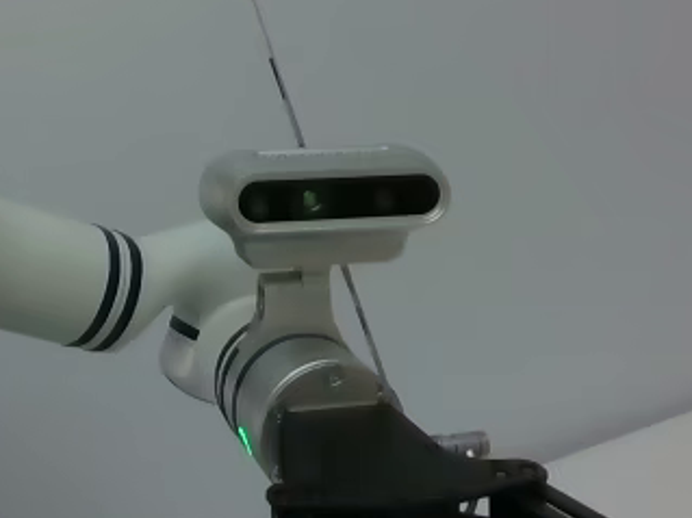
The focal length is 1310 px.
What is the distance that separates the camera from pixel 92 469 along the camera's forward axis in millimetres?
919

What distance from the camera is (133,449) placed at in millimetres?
922

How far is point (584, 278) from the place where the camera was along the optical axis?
3.126 feet

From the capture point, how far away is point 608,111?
3.087 feet

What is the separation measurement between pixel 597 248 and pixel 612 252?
1.1cm

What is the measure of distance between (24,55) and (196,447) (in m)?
0.299

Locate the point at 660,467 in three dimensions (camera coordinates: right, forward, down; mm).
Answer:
(200, 867, 132)

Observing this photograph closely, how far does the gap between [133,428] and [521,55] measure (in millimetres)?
378

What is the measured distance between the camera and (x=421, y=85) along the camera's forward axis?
3.025ft

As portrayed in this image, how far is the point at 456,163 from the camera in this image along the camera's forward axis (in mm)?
932

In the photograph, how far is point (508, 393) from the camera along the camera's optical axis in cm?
95.5

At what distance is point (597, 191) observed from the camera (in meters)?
0.947

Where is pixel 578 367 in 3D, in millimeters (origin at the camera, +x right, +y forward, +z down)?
(165, 960, 77)

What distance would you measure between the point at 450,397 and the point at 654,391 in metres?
0.147

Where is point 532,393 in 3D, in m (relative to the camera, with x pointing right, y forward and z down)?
(0.133, 0.958, 0.096)

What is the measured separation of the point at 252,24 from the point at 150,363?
9.72 inches

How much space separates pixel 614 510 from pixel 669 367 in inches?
7.11

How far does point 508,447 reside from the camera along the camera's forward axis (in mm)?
960
